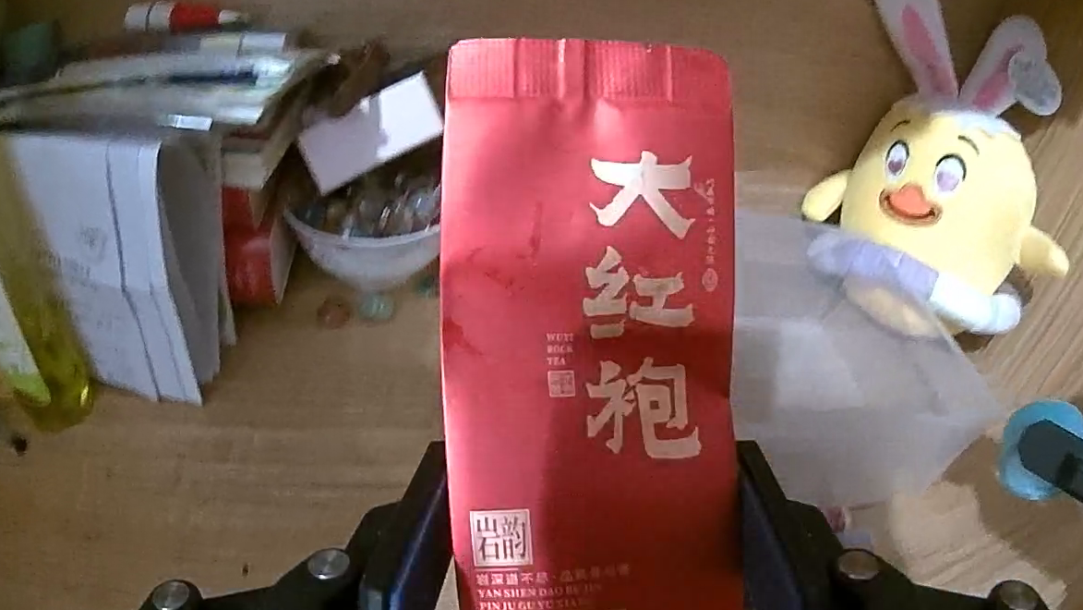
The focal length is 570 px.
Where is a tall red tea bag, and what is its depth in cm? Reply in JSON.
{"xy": [587, 162], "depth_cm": 9.8}
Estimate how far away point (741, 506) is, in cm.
10.1
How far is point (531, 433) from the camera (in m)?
0.10
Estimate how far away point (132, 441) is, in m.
0.19
